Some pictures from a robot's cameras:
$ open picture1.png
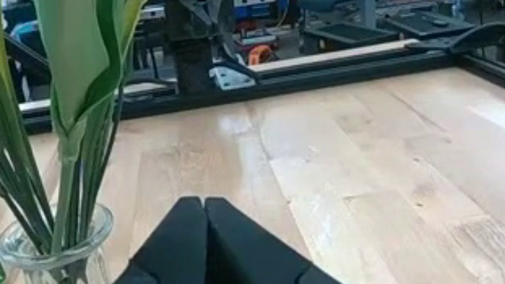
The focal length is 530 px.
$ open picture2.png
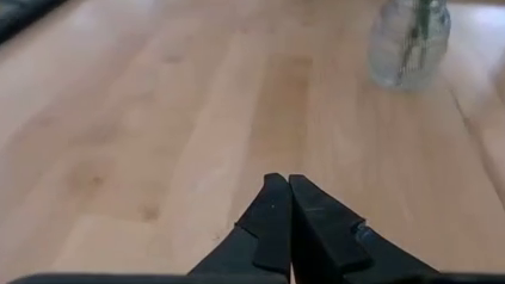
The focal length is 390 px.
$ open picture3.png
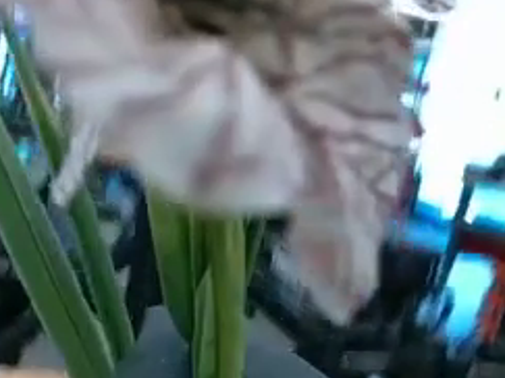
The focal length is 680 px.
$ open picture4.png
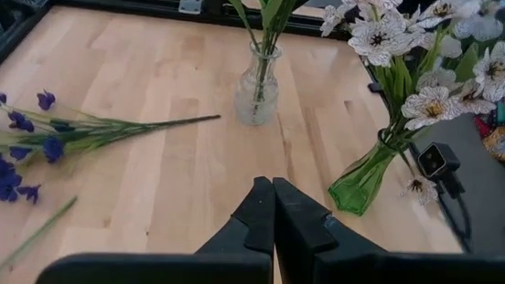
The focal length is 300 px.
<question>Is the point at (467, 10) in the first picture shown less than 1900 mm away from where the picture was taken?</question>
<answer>No.</answer>
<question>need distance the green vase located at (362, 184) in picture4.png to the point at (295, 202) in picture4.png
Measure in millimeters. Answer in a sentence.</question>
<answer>They're about 327 mm apart.</answer>
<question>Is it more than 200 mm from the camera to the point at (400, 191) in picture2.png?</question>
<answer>Yes.</answer>
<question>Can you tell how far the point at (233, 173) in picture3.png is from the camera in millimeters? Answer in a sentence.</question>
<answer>The depth is 81 mm.</answer>
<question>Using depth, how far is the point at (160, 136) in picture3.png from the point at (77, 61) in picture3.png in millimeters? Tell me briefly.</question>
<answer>~13 mm</answer>
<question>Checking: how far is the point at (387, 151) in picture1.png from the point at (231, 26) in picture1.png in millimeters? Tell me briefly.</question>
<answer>About 211 mm, straight-line.</answer>
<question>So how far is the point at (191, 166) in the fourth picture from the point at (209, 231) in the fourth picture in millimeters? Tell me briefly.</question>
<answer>Looks like 103 mm.</answer>
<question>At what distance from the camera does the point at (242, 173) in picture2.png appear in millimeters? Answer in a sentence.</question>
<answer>I'd estimate 286 mm.</answer>
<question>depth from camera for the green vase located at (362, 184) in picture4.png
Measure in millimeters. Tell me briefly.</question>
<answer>Roughly 382 mm.</answer>
